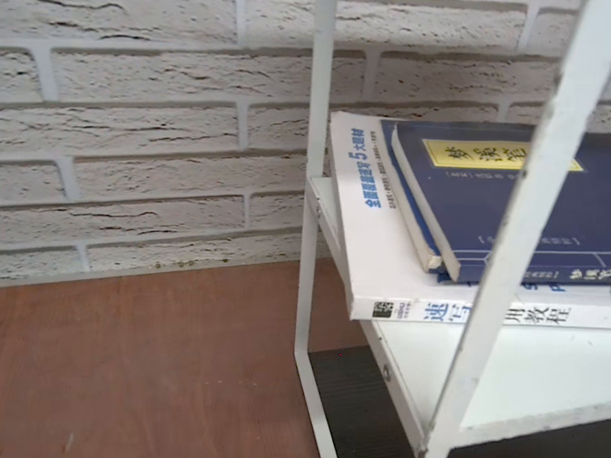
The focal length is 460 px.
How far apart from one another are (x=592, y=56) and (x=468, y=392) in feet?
0.333

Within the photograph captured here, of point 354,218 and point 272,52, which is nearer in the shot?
point 354,218

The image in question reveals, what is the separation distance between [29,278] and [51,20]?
0.245 m

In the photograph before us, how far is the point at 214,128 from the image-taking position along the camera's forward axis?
0.483 metres

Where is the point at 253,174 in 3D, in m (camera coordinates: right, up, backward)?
(-0.055, 0.051, -0.514)

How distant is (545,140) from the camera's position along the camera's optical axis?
104 millimetres

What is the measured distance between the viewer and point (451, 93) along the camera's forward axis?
1.696 feet

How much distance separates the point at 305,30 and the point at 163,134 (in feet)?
0.545

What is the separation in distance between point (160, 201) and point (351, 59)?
0.241 meters

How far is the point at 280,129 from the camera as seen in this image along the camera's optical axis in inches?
19.65

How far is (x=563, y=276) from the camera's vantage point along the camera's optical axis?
197 millimetres

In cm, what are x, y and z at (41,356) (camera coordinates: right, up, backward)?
(-22.9, -10.7, -40.0)

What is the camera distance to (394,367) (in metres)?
0.182

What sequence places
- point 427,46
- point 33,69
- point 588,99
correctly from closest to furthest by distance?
point 588,99 → point 33,69 → point 427,46

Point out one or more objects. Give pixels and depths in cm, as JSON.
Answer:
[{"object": "bookshelf", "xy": [600, 366], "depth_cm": 18.6}]

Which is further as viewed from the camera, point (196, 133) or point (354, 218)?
point (196, 133)

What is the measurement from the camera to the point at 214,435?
1.127ft

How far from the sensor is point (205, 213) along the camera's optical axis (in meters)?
0.523
